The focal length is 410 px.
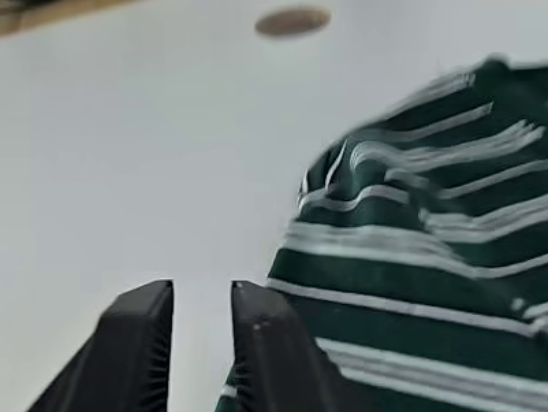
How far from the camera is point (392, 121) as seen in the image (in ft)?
0.667

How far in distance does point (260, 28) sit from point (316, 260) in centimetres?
20.1

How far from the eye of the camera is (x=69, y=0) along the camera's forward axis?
380 mm

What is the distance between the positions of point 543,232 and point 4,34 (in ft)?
1.289

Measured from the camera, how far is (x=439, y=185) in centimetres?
17.2

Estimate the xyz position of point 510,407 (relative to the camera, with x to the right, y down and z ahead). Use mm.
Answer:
(59, 50, 106)

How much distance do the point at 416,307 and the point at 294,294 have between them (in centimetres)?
3.7

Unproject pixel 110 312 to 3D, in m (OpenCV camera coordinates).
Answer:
(-0.030, 0.019, 0.070)

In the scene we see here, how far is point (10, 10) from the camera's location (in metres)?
0.380

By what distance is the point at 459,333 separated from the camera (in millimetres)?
123

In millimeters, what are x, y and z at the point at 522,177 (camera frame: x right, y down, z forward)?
(91, -9, 172)

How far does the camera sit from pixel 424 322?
0.126 m

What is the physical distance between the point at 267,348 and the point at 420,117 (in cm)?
16.5

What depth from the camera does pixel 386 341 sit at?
0.124 m

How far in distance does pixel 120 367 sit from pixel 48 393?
1.1 centimetres

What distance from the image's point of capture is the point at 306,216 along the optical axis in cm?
16.0

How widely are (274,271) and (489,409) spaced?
7.1 cm

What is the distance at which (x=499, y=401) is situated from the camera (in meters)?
0.108
